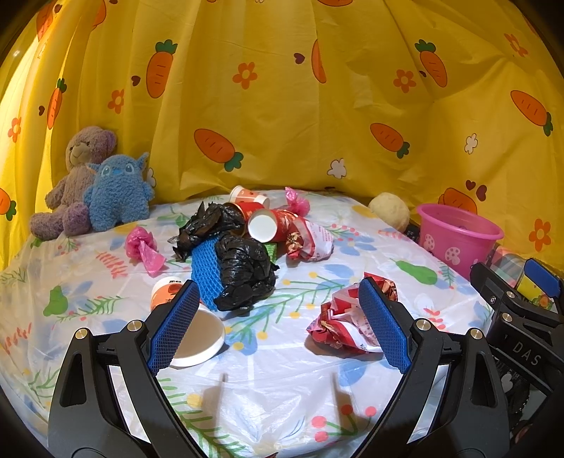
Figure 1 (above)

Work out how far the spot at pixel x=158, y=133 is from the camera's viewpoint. 17.3 inches.
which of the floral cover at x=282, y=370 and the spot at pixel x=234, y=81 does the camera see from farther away I'd go with the spot at pixel x=234, y=81.
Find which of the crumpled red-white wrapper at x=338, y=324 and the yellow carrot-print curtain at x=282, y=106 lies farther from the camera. My answer is the yellow carrot-print curtain.
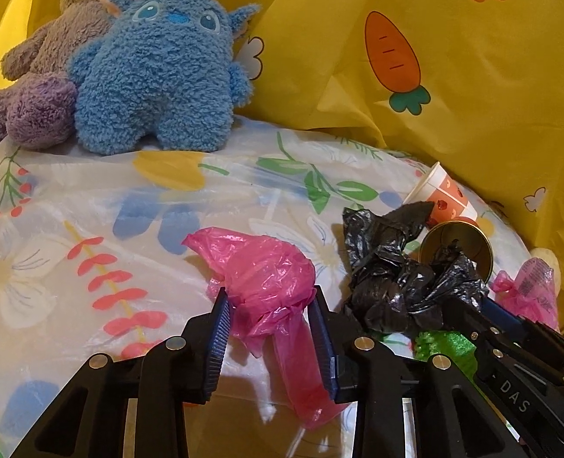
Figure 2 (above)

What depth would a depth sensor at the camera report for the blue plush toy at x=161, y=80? Roughly 7.4 inches.
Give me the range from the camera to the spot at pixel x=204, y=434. I'd say 3.6 inches.
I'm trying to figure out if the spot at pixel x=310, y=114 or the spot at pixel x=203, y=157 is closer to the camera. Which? It's the spot at pixel x=203, y=157.
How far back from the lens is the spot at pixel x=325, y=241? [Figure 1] Roughly 13.9 inches from the viewpoint.
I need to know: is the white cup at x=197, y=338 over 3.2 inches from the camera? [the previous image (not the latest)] Yes.
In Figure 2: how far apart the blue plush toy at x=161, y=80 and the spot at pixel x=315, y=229 About 7.4 inches.
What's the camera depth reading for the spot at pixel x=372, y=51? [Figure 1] Depth: 18.0 inches.
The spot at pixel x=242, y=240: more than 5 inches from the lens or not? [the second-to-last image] Yes.
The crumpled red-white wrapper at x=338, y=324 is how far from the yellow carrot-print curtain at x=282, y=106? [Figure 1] The distance is about 19.9 inches.
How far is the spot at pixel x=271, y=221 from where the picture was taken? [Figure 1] I'd say 12.9 inches.
